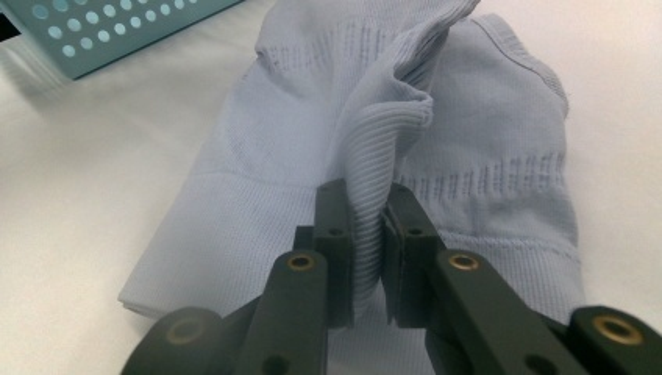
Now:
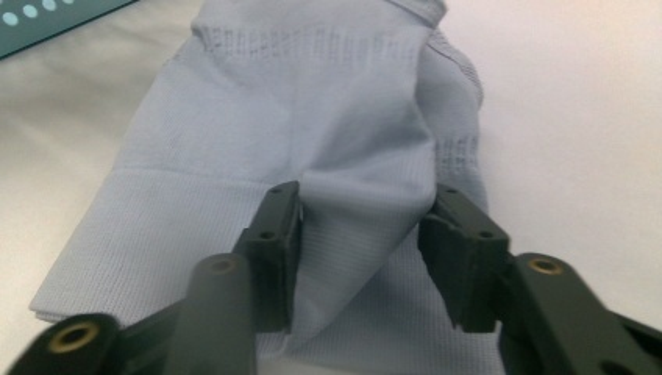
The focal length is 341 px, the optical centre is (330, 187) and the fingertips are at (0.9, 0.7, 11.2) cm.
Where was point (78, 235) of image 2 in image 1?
[160, 234]
